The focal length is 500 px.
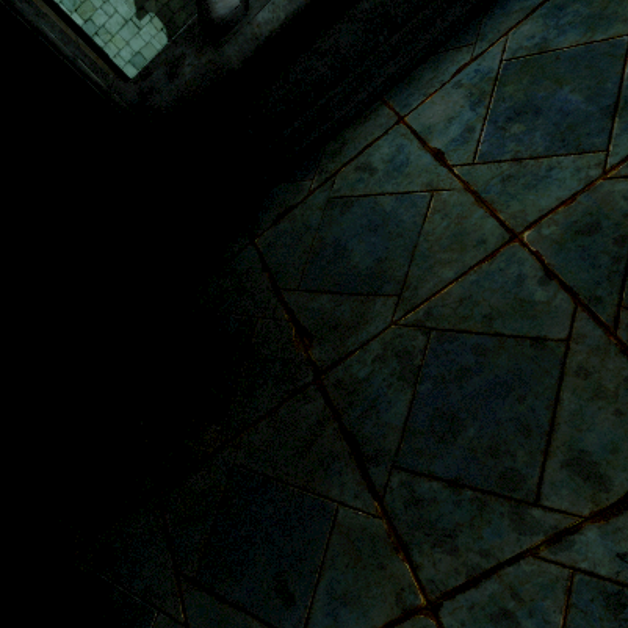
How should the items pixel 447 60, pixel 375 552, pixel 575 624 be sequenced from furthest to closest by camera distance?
pixel 447 60, pixel 375 552, pixel 575 624

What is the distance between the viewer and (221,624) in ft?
8.62

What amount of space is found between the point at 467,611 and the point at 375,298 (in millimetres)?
1741

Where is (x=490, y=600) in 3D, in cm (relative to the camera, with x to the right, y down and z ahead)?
(77, 124, 205)

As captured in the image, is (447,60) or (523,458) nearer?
(523,458)

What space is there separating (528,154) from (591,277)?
91 cm

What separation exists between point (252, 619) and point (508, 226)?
8.40ft

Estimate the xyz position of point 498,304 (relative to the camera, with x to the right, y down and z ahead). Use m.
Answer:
(0.98, -0.04, 2.65)

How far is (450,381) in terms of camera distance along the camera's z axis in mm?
2592

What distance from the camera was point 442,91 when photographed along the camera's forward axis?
356 centimetres

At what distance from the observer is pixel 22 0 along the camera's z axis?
299 cm

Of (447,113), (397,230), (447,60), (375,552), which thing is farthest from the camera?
(447,60)

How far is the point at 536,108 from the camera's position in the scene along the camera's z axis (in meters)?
3.09

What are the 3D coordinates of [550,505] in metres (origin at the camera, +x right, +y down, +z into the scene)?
(1.04, 0.84, 2.10)

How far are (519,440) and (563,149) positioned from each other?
167 centimetres

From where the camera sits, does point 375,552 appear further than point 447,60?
No

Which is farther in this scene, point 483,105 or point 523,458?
point 483,105

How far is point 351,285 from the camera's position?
322 cm

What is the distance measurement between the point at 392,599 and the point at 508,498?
2.37 ft

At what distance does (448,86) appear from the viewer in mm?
3547

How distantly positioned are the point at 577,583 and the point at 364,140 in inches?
120

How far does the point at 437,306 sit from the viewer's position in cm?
283

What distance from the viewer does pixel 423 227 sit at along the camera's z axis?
313cm
